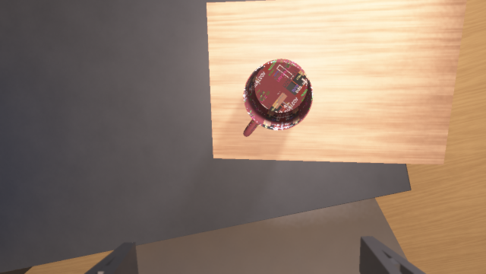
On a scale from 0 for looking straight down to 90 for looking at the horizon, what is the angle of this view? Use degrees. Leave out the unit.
17

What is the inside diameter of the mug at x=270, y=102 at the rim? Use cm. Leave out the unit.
8.9

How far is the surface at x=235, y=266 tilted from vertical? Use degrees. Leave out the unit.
0

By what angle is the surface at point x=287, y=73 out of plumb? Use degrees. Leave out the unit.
90

